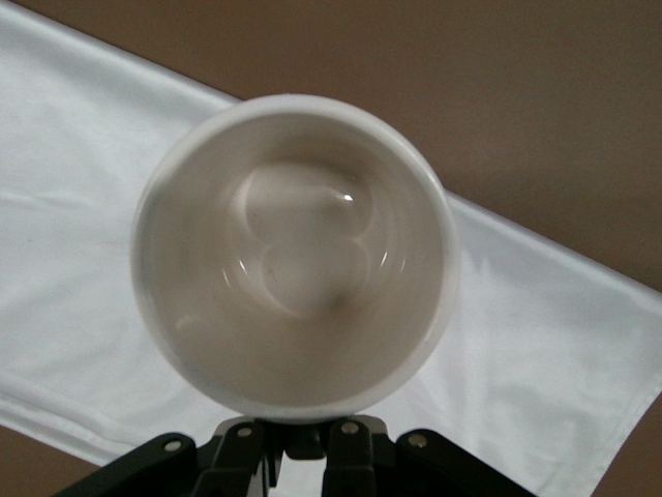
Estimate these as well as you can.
- Can you estimate how wide the white mug seen at (295, 251) actually is (cm)?
- approx. 10.2 centimetres
- Estimate how far the white cloth seen at (541, 377) lies from the white mug seen at (295, 251) in the physical scene. [cm]
- approx. 28.2 centimetres
- Nearer to camera: the white cloth seen at (541, 377), or the white mug seen at (295, 251)?
- the white mug
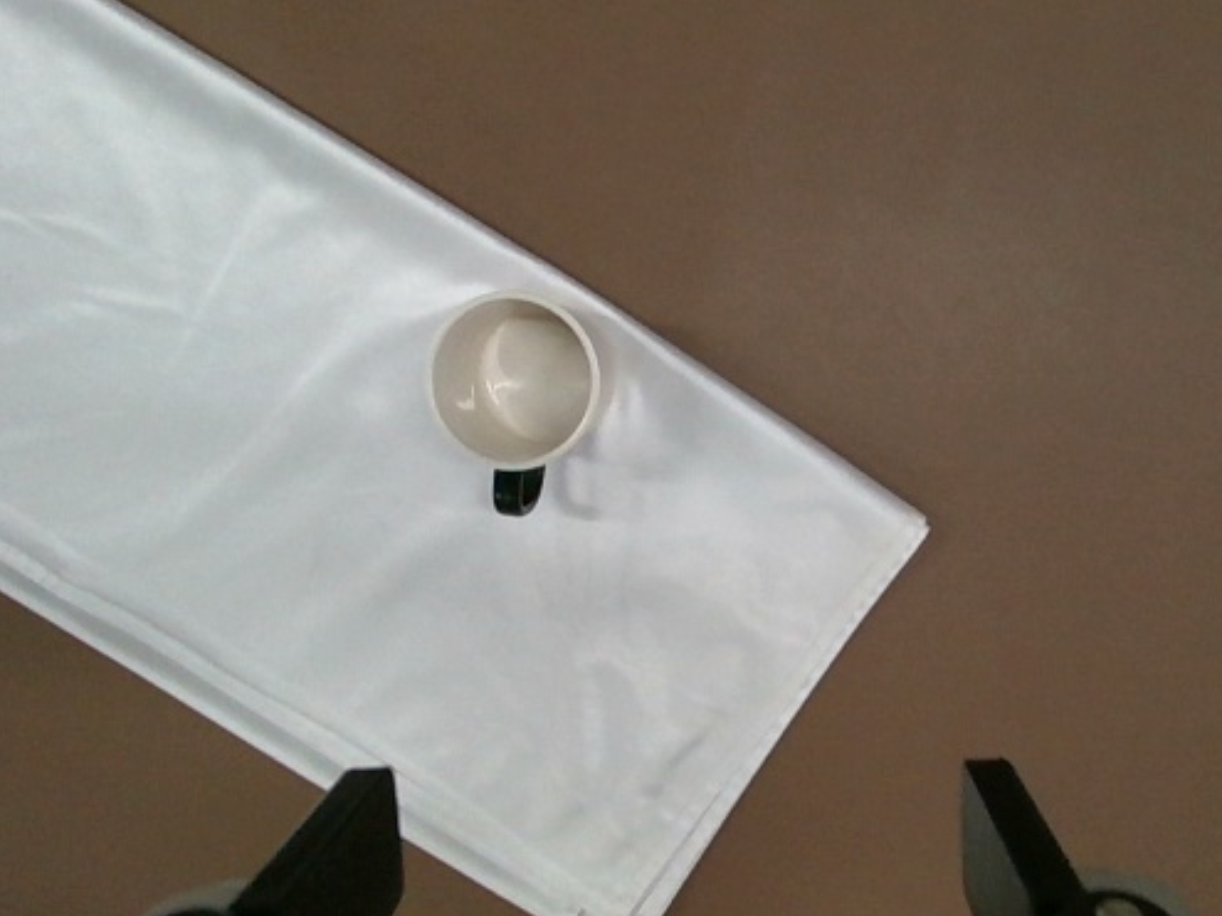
- Estimate how far the white mug seen at (512, 376) lies from the white cloth seen at (206, 467) in the physical scene. [cm]
- approx. 20.4 centimetres
